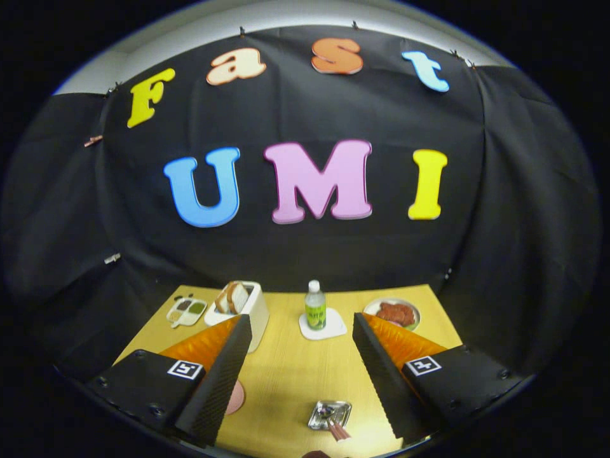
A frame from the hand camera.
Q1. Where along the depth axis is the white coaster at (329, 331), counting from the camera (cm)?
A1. 58.3 cm, roughly.

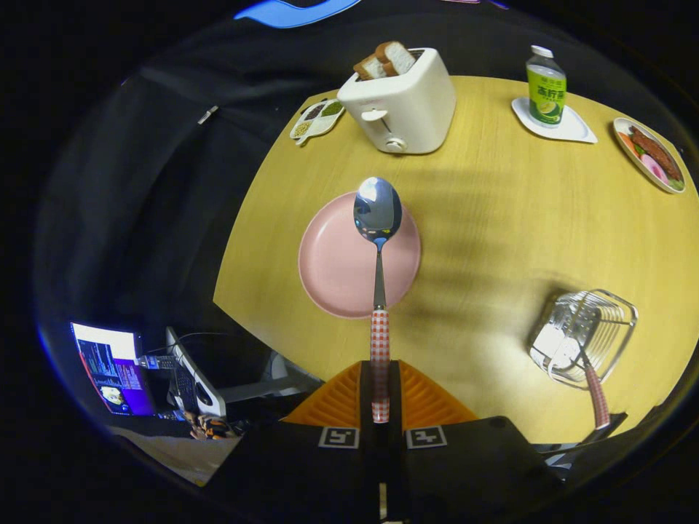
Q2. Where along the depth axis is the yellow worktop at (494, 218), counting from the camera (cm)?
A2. 27.3 cm, roughly.

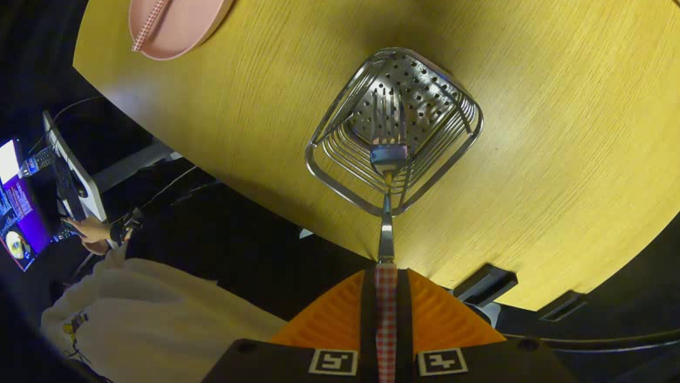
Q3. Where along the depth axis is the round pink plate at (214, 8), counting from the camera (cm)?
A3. 22.3 cm, roughly.

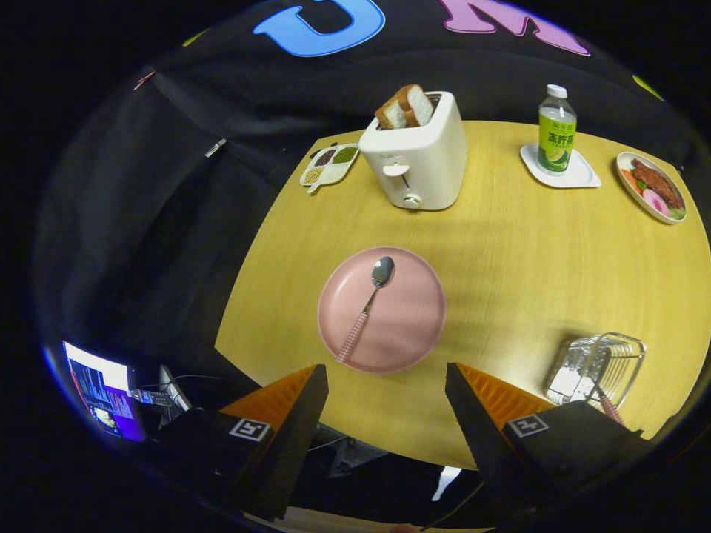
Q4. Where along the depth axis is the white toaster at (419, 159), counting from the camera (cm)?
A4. 28.2 cm, roughly.

